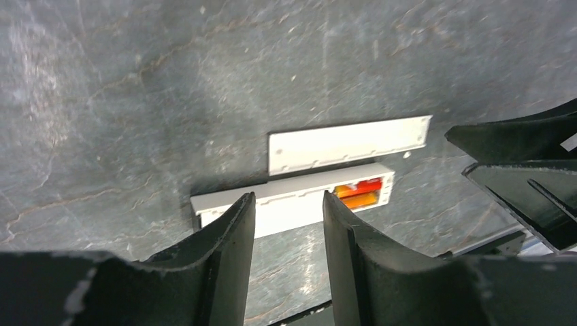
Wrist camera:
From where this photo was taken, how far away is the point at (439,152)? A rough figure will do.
282 mm.
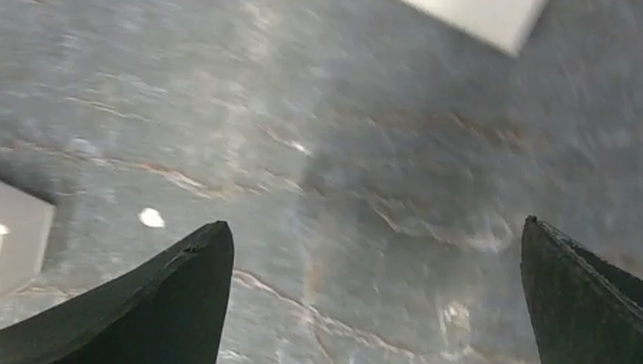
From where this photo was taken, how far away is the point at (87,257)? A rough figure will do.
208 mm.
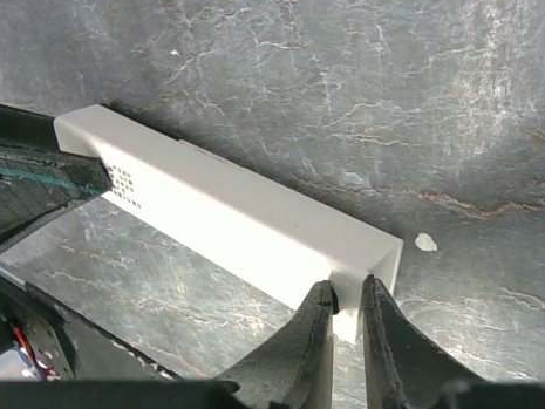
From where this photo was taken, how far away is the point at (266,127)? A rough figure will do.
176 mm.
